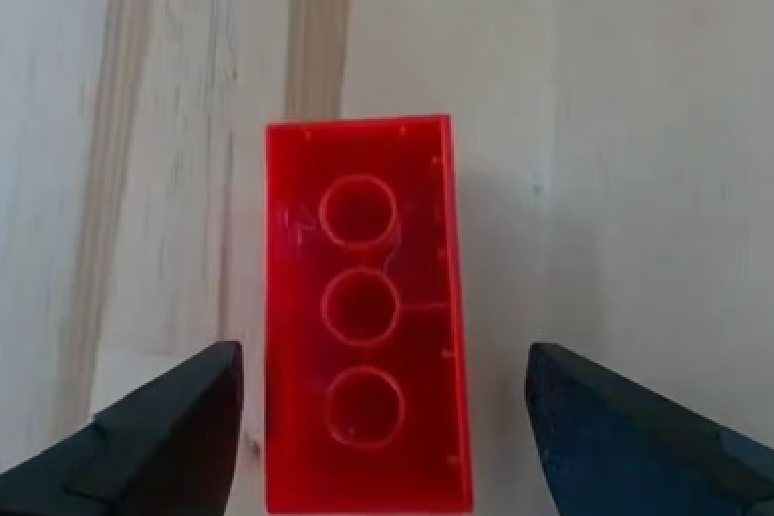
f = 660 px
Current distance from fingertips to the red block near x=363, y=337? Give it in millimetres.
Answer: Roughly 10 millimetres.
